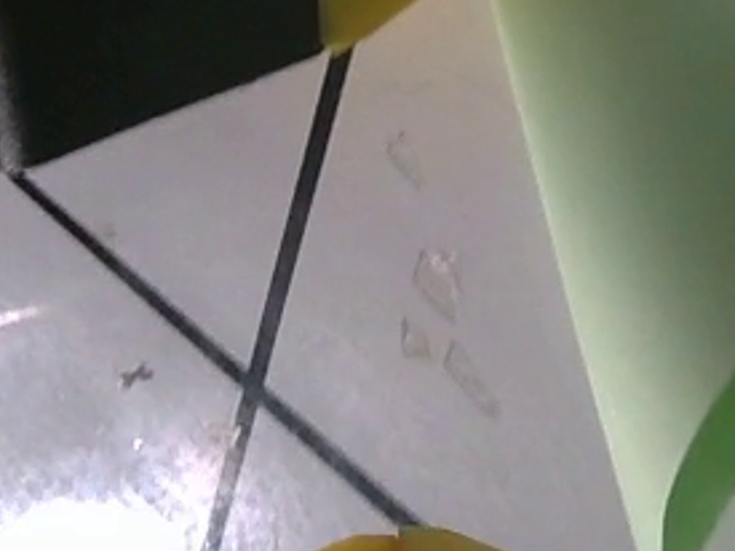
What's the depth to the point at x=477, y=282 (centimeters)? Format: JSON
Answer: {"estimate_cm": 14}
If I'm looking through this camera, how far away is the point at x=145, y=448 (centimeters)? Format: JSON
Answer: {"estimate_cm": 20}
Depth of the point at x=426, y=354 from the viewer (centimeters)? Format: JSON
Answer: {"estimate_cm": 15}
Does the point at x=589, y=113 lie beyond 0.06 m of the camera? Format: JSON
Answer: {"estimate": true}
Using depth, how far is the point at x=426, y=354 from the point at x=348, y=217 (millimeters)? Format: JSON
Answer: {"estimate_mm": 23}
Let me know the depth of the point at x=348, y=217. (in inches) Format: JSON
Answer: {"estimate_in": 6}
